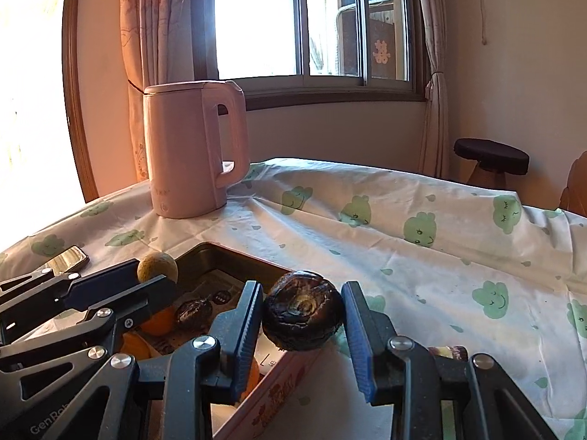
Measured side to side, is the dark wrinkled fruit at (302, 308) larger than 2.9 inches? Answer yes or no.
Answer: no
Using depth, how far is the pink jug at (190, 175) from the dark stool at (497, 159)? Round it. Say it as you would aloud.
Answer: seventy-three inches
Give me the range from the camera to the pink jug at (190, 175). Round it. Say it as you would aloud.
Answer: sixteen inches
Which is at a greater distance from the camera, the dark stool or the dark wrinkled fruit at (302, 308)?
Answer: the dark stool
